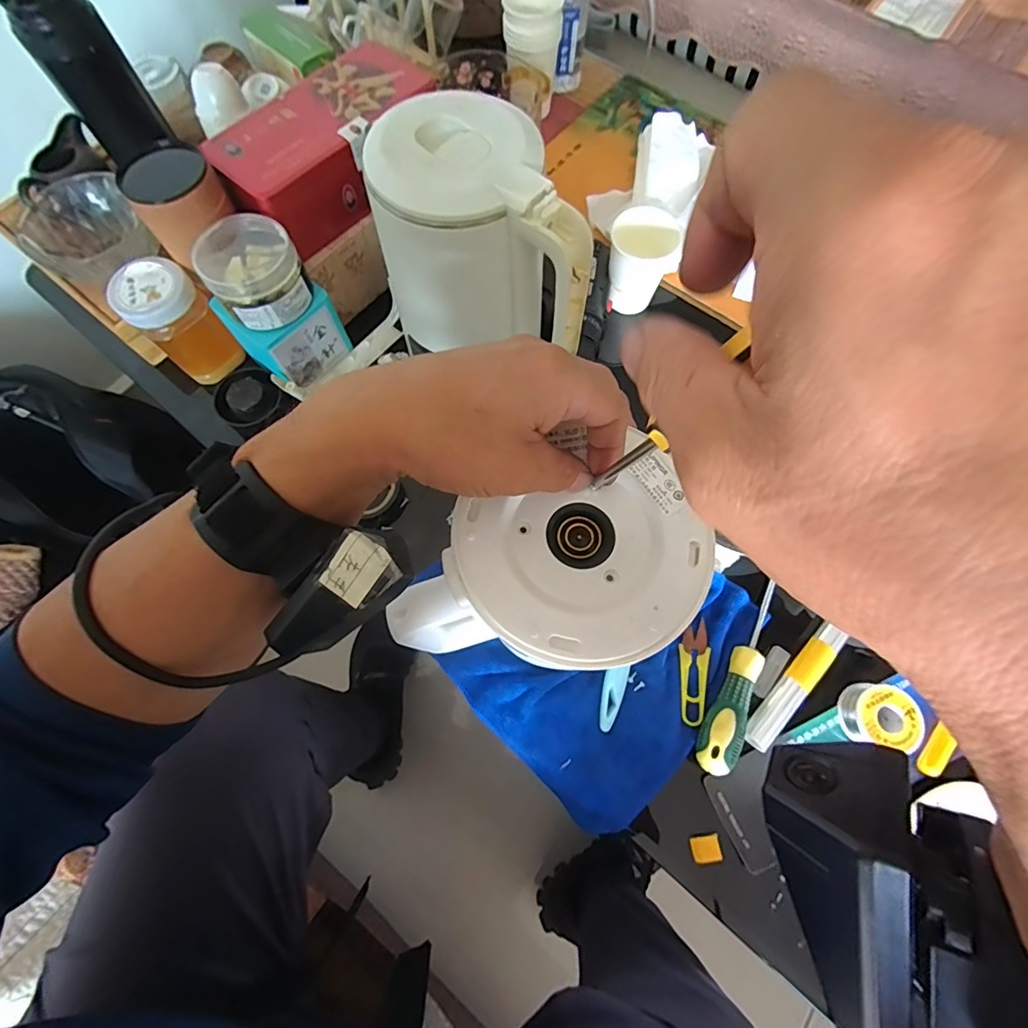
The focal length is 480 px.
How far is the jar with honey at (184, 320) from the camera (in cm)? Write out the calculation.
Opposite edges: (123, 265), (231, 373)
True size ≈ 16.2 cm
Size in the image = √((231 − 123)² + (373 − 265)²) = 153 px
Depth = focal length × true size / size in the image = 480 × 16.2 / 153 = 50.8 cm
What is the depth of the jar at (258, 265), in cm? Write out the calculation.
Opposite edges: (217, 221), (294, 322)
True size ≈ 11.8 cm
Size in the image = √((294 − 217)² + (322 − 221)²) = 127 px
Depth = focal length × true size / size in the image = 480 × 11.8 / 127 = 44.6 cm
